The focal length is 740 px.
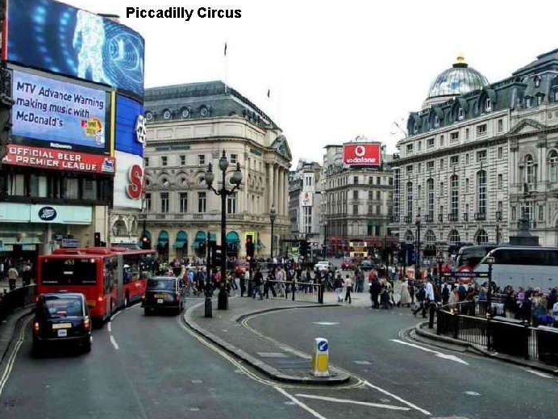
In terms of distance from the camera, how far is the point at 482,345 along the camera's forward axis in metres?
22.8

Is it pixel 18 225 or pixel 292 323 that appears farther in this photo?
pixel 18 225

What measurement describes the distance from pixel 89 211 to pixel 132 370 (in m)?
45.8

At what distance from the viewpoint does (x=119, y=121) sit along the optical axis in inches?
2627

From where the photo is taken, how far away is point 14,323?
2715 cm

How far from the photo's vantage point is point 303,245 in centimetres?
5273

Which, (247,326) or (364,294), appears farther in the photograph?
(364,294)

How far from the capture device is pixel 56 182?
58.9m

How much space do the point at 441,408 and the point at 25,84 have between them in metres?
48.7

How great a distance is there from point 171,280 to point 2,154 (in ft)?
29.5

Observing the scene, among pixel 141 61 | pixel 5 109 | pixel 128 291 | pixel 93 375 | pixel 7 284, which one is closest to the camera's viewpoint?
pixel 93 375

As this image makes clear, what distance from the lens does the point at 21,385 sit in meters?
15.6

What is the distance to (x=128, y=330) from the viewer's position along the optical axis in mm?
26088

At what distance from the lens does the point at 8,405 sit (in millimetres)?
13583

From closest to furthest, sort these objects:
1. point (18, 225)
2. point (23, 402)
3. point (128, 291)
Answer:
point (23, 402)
point (128, 291)
point (18, 225)

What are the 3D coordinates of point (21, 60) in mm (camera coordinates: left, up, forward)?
(19311, 11120, 55444)

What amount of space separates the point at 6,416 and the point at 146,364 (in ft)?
19.1

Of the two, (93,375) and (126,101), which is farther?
(126,101)

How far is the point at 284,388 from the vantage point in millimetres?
15436

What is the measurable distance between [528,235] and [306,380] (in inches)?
1814

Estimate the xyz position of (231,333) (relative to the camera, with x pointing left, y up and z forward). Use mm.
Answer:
(1578, -4154, 24785)

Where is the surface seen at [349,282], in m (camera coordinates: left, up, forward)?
(-4.08, -4.25, 42.93)

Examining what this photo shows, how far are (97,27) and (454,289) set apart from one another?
1552 inches
